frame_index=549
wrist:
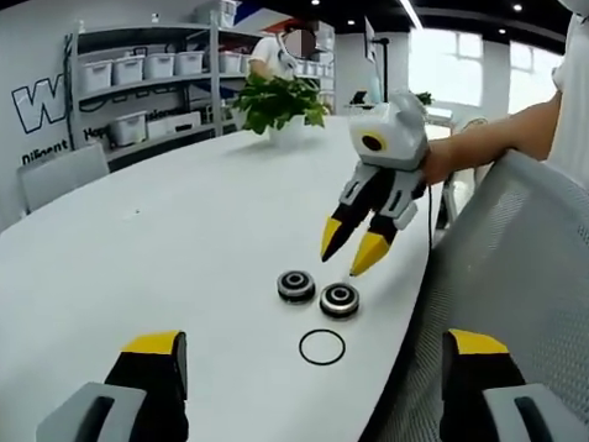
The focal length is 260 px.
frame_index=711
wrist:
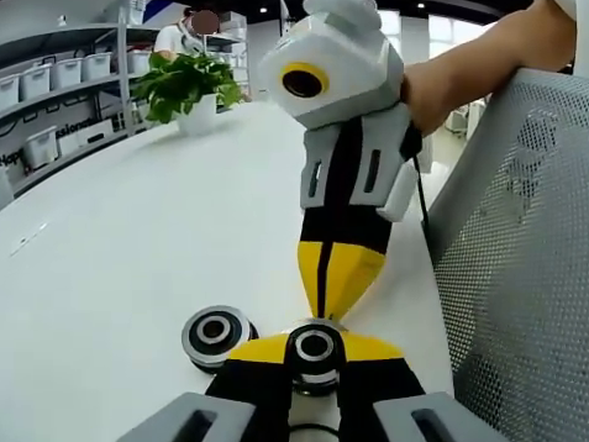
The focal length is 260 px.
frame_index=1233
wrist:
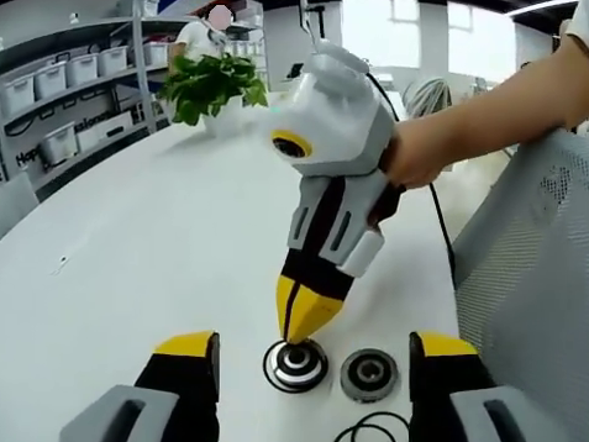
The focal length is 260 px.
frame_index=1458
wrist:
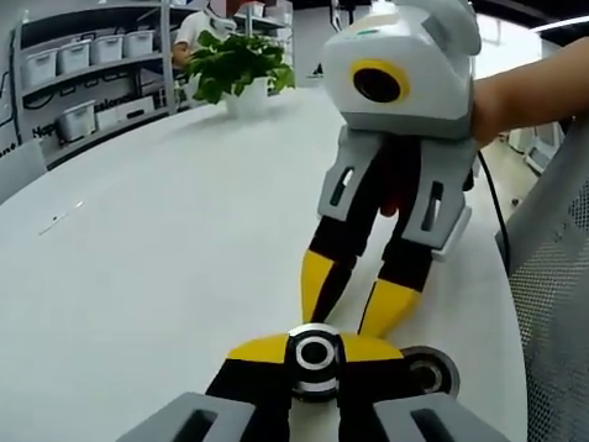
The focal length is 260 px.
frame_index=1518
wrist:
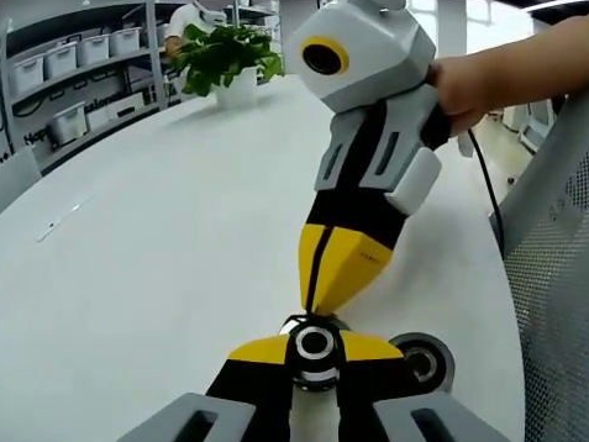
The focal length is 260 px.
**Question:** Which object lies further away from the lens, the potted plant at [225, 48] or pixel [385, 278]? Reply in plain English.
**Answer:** The potted plant at [225, 48] is further.

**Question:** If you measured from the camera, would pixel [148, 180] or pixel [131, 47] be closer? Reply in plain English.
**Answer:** The closer one is pixel [148, 180].

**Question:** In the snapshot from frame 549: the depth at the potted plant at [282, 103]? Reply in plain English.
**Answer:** I'd say 0.89 m.

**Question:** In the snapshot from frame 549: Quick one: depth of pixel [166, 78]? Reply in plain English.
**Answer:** It's roughly 1.85 m from the lens.

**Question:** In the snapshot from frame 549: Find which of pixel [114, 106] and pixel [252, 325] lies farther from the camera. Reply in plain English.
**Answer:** Pixel [114, 106] lies farther out.

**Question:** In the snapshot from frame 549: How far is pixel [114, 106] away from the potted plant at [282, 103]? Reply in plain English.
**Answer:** approx 2.21 m

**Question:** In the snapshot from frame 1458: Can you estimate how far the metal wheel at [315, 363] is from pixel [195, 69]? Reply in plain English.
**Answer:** Around 0.80 m.

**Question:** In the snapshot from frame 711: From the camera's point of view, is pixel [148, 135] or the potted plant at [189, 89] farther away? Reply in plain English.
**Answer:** It would be pixel [148, 135].

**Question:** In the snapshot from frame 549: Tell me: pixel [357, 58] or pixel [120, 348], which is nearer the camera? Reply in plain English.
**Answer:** Pixel [120, 348] is the nearer one.

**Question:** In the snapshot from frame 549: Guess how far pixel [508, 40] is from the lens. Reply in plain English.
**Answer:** 3.02 m from the camera.

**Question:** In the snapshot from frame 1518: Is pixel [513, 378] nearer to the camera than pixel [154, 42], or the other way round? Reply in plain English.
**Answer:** Pixel [513, 378] is nearer.

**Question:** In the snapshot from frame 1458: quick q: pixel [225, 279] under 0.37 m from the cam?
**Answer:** yes

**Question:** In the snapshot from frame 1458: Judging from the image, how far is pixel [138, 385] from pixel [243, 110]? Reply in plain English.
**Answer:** I get 0.79 m.

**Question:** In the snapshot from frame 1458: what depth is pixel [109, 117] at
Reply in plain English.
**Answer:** Its depth is about 1.76 m.

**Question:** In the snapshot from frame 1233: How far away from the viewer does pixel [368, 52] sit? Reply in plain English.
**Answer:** Roughly 4.48 m.

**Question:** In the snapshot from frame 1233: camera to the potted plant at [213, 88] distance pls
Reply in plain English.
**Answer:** Roughly 0.70 m from the viewpoint.

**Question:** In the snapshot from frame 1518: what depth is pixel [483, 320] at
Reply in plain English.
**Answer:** About 0.13 m.

